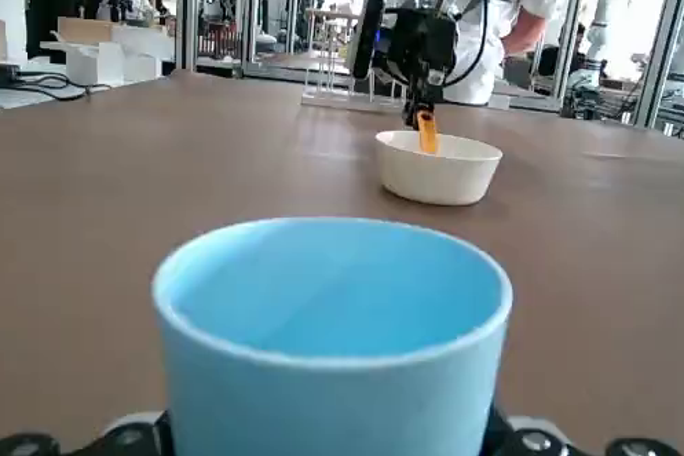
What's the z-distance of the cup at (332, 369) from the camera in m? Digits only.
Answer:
0.074
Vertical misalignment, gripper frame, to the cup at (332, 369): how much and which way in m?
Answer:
up 0.038
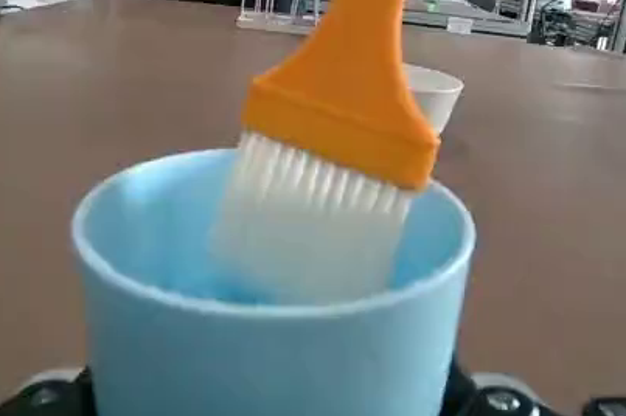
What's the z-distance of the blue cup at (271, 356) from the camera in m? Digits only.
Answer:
0.074
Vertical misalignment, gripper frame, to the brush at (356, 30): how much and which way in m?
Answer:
up 0.075
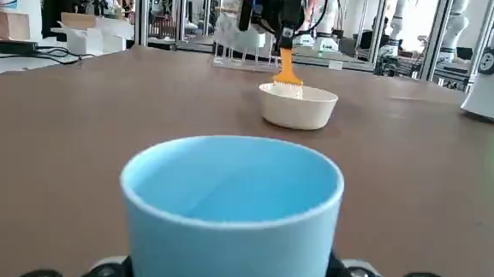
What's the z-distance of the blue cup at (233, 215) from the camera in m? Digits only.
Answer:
0.139
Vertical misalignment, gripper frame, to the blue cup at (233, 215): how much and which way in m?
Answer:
up 0.015
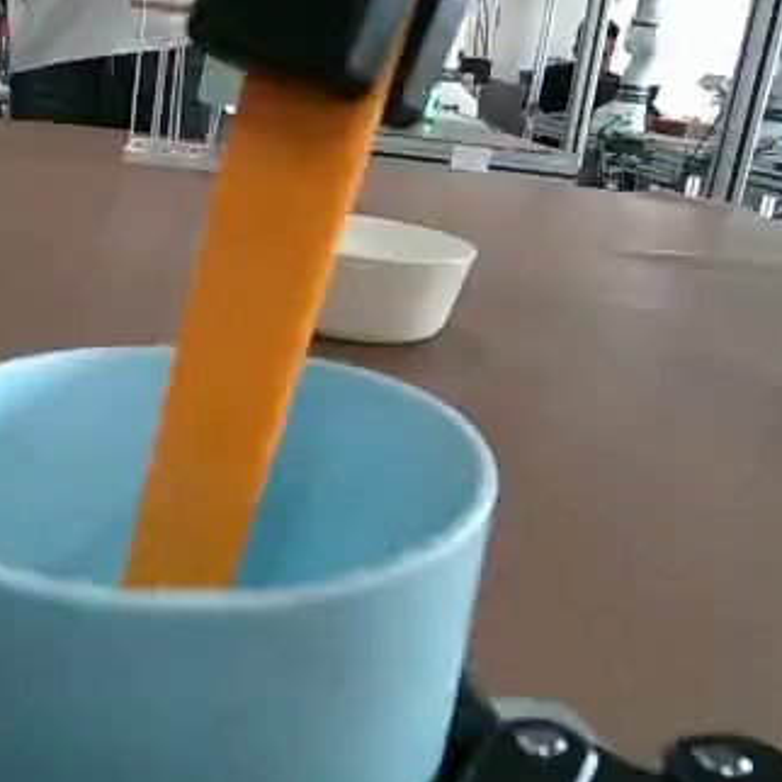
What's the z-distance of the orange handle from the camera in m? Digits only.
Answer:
0.110
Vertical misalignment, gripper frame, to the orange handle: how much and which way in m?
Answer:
up 0.055
